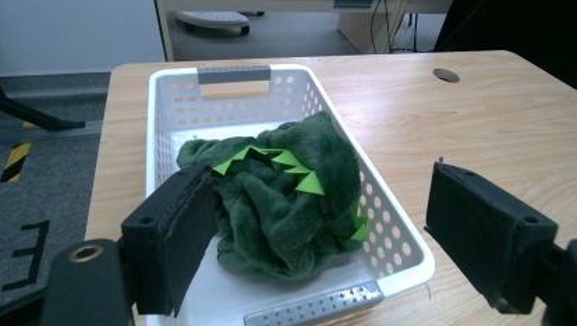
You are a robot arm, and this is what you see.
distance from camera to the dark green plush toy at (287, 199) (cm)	21.1
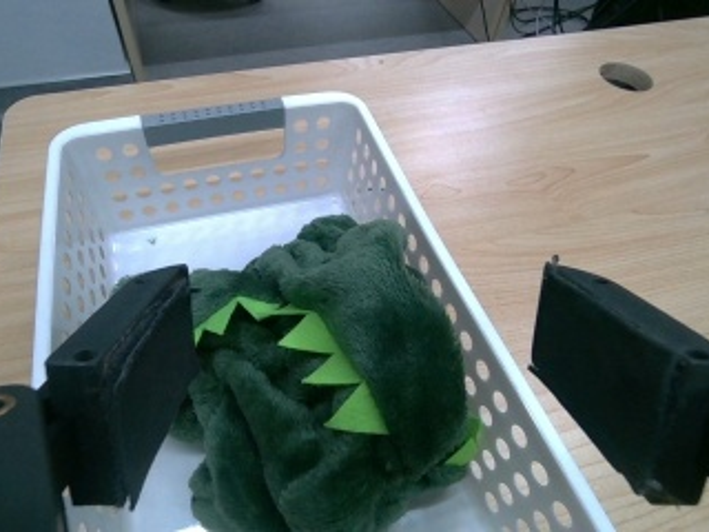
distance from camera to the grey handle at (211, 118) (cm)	26.1
